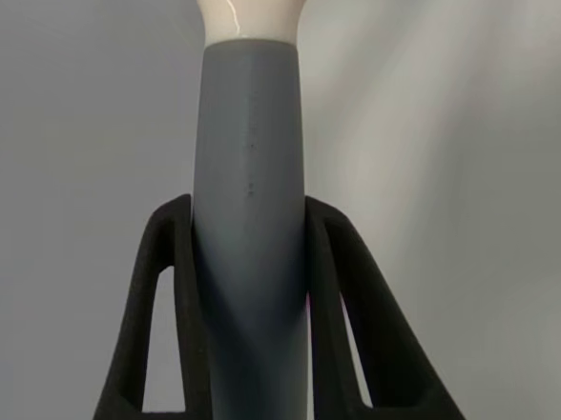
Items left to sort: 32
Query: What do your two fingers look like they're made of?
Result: They look like they're made of black plastic.
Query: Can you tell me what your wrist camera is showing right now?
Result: A smooth grey, rod-like object with a pale, glossy part at the top sits between two black gripper fingers, against a plain, blurry grey background.
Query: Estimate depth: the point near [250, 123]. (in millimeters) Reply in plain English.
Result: The camera sees the point near [250, 123] at a depth of 115 mm.
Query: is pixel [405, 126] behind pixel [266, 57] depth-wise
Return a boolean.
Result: true
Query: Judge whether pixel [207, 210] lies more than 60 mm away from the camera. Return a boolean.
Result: true
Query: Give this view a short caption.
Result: Grey handle between black gripper fingers
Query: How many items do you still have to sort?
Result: I still have 32 items to sort.
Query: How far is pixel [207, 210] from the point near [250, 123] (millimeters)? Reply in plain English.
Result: The Euclidean distance from pixel [207, 210] to the point near [250, 123] measures 18 mm.
